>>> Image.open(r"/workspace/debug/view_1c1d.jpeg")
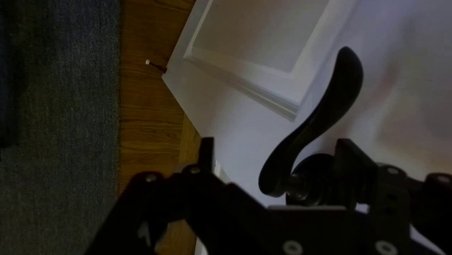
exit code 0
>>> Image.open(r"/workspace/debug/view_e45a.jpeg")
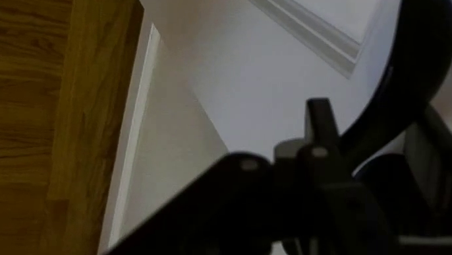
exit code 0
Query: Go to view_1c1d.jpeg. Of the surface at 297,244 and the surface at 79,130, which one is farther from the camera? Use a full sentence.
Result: Comparing the surface at 79,130 with the surface at 297,244, the object at greater depth is the surface at 79,130.
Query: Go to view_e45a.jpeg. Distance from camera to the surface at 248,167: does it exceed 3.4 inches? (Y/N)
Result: Y
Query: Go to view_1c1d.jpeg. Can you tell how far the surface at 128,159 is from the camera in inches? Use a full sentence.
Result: Relative to the camera, the surface at 128,159 sits at a depth of 48 inches.
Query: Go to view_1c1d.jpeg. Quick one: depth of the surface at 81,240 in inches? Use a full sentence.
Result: The surface at 81,240 lies at roughly 50 inches from the camera.
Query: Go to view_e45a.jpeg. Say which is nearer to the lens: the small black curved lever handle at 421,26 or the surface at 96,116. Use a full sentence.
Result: Of the small black curved lever handle at 421,26 and the surface at 96,116, the shallower in depth is the small black curved lever handle at 421,26.
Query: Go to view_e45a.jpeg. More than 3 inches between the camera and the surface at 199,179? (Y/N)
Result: Y
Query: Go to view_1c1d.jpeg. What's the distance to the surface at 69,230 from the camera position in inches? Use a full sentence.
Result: The depth of the surface at 69,230 is 49 inches.
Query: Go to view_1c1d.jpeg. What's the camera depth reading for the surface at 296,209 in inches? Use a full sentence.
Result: The camera sees the surface at 296,209 at a depth of 4 inches.
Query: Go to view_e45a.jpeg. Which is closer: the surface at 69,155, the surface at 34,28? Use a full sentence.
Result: Measured from the camera, the closer of the surface at 69,155 and the surface at 34,28 is the surface at 34,28.
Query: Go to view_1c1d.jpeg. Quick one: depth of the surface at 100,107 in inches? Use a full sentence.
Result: From the lens, the surface at 100,107 is about 44 inches away.
